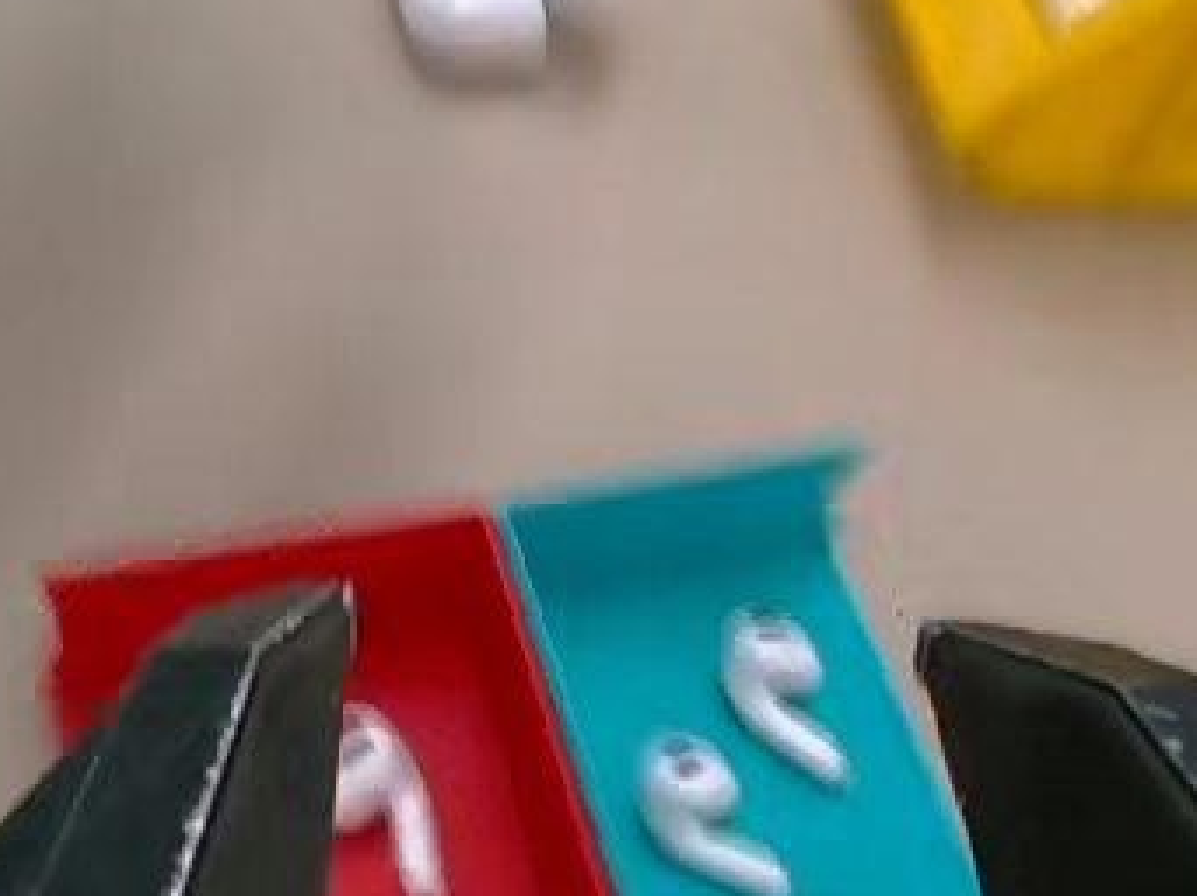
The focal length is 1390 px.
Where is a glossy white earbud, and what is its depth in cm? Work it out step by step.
Position in the image: (687, 789)
Opposite edges: (657, 739), (739, 890)
Size in pixels = √((739 − 657)² + (890 − 739)²) = 172 px
Actual size ≈ 3.0 cm
Distance from the camera = focal length × actual size / size in pixels = 1390 × 3.0 / 172 = 24.2 cm
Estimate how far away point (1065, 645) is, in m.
0.09
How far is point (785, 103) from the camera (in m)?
0.35
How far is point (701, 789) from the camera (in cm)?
24.0
